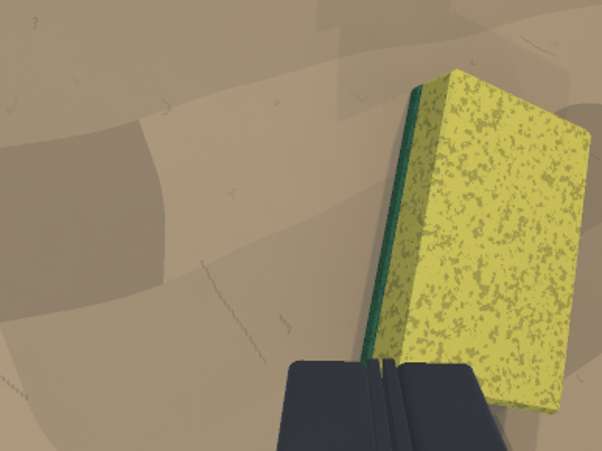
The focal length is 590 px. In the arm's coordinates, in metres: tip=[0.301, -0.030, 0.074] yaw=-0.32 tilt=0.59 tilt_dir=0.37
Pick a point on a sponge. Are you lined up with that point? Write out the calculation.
Sponge: at (481, 241)
Spot straight below the gripper: (245, 357)
Offset right in the picture ≈ 0.068 m
Offset up in the picture ≈ 0.035 m
Picture right, in the arm's axes = (cos(yaw), sin(yaw)) = (cos(-0.32), sin(-0.32)) = (0.949, -0.315)
Picture up, in the arm's axes = (-sin(yaw), cos(yaw)) = (0.315, 0.949)
Move = offset right × picture right + offset up × picture up = 0.068 × (0.949, -0.315) + 0.035 × (0.315, 0.949) = (0.076, 0.012) m
Goal = tip + move = (0.301, -0.030) + (0.076, 0.012) = (0.377, -0.018) m
Length of the move = √(0.076² + 0.012²) = 0.077 m
Lined up (within 0.02 m)? 0.077 ≥ 0.02, so no
